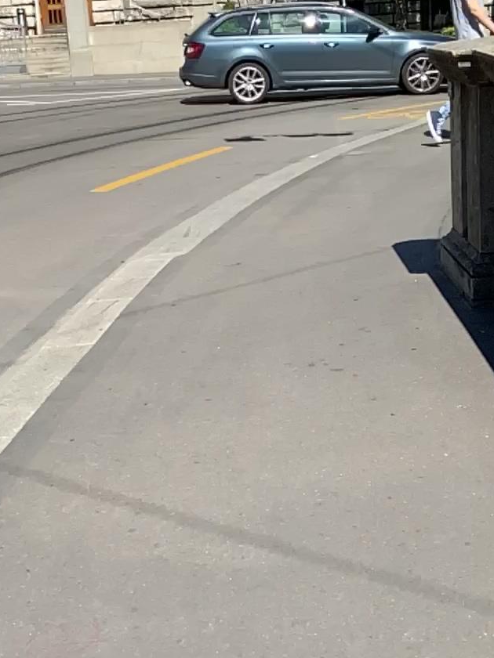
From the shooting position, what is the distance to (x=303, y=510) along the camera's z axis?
3.40m

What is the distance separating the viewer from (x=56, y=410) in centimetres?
433

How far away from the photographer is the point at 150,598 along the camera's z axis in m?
2.97

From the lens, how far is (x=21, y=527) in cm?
344

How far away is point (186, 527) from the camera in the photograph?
132 inches

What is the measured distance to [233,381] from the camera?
4.52 meters
